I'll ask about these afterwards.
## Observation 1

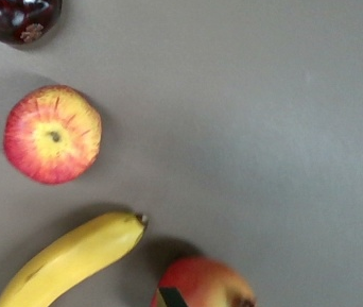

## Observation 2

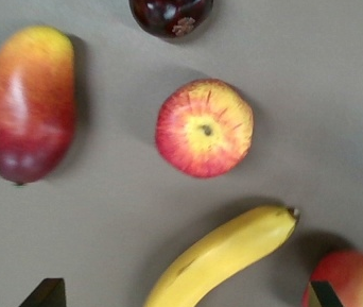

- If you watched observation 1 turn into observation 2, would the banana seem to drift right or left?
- Right
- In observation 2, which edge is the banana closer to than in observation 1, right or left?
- Right
